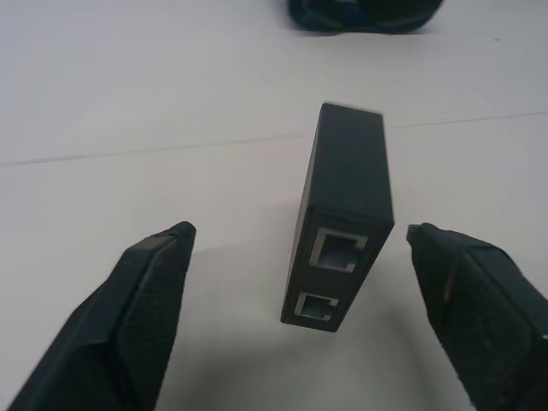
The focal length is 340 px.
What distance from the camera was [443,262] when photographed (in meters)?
0.078

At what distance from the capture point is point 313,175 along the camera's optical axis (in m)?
0.085

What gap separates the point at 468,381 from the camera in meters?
0.069

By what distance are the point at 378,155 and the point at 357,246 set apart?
2.8 cm

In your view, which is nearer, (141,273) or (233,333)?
(141,273)

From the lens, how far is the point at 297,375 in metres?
0.100

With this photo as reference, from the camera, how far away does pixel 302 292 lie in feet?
0.307

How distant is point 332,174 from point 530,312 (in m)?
0.048

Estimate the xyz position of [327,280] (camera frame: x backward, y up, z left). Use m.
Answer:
(-0.089, -0.020, -0.014)

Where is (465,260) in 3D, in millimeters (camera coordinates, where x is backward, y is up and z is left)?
(-70, -11, -40)

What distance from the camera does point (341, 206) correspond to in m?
0.077

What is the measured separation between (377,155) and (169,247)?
0.059 meters

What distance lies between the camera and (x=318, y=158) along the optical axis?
0.292 feet

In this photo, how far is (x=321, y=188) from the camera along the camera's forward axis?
0.264 feet

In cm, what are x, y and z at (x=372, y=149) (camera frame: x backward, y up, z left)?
(-9.4, 1.6, -2.7)

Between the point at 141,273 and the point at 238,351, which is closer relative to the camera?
the point at 141,273

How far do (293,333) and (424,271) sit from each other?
45 millimetres

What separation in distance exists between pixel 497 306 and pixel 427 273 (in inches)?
0.97

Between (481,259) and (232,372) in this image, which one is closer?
(481,259)

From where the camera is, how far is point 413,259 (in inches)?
3.72

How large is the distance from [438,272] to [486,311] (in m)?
0.017
